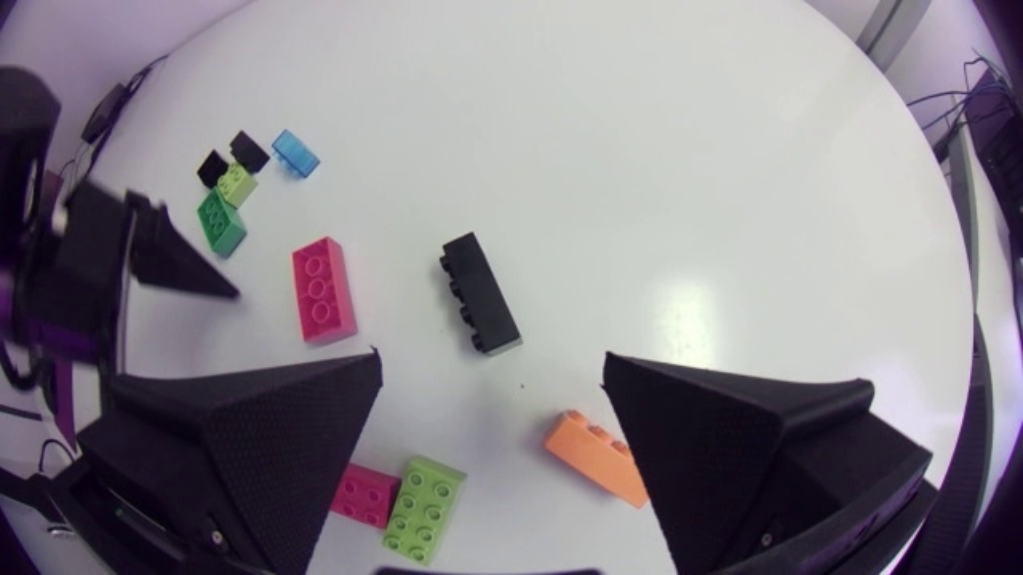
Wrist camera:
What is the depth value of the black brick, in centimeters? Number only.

18.7

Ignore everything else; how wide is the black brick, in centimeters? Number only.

2.1

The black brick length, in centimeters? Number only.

6.4

